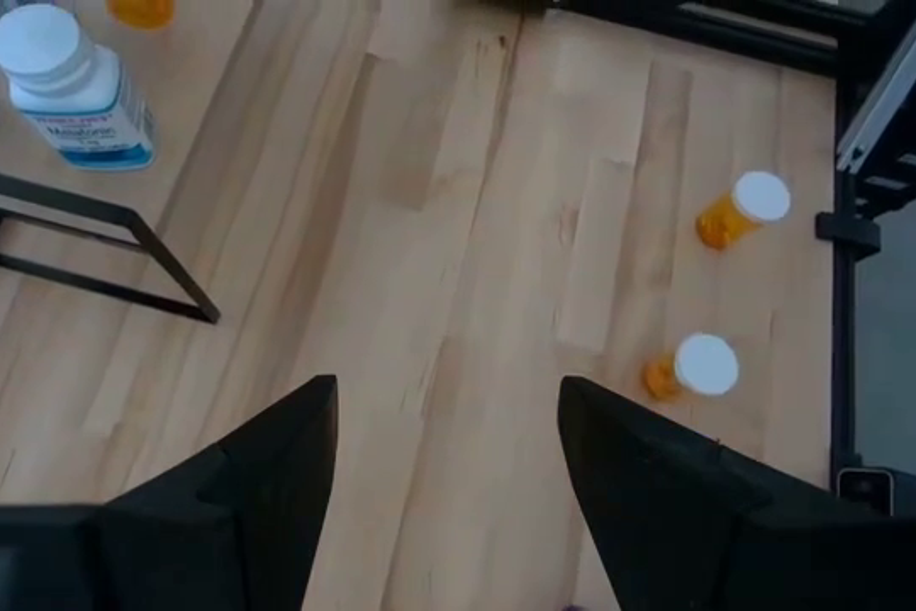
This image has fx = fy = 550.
Q: Current distance from fingertips to the white bottle seen at 77,99 (mm)? Just the number.
A: 257
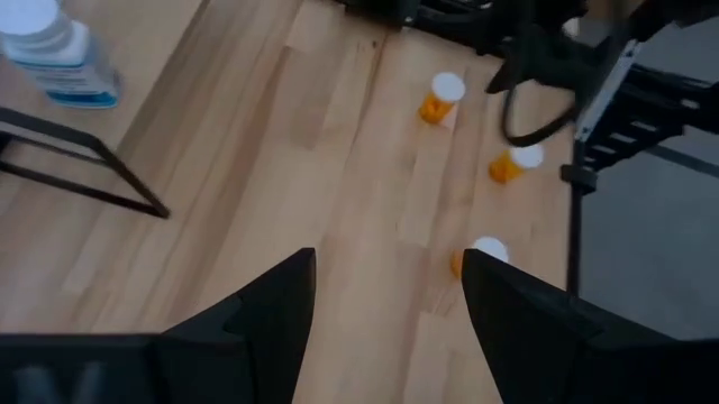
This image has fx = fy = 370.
Q: Current distance from fingertips to the white bottle seen at 51,46 (mm)? Just the number.
A: 283
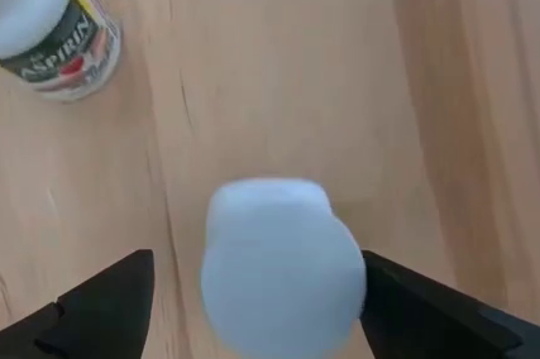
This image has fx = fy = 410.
Q: Current distance from fingertips to the white-capped bottle seen at 17,14 (mm)? Just the number.
A: 93
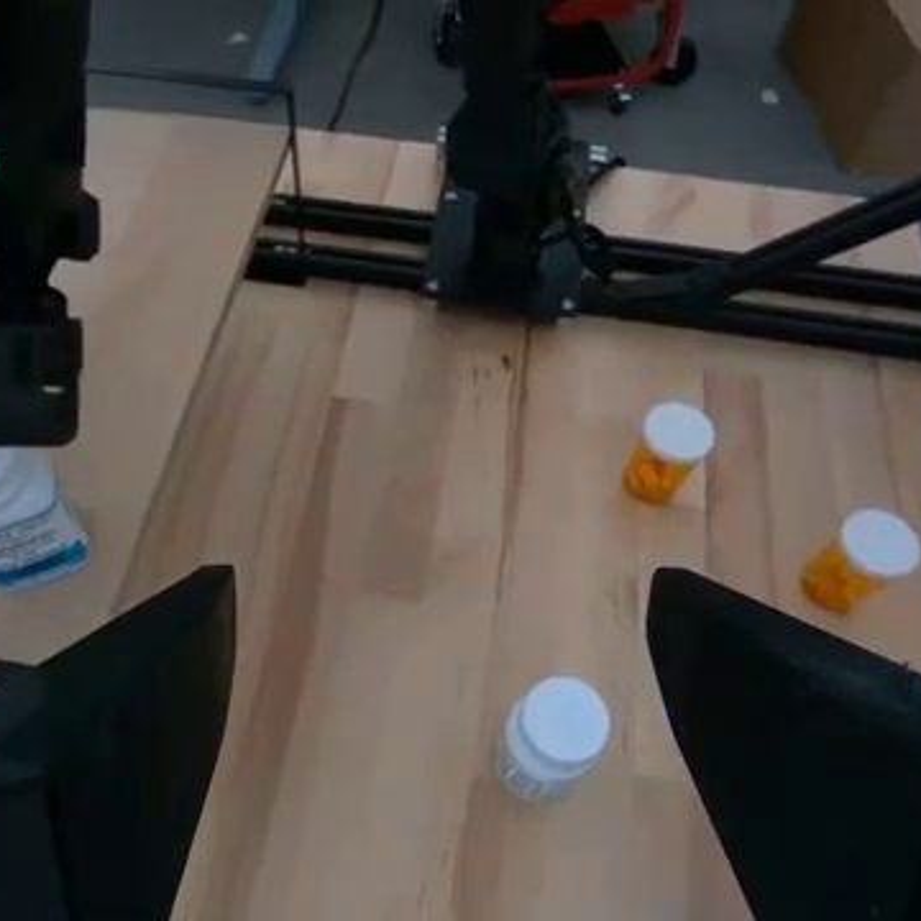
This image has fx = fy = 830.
Q: Current distance from fingertips to the white-capped medicine bottle seen at 556,740 (mm)? Just the number.
A: 330
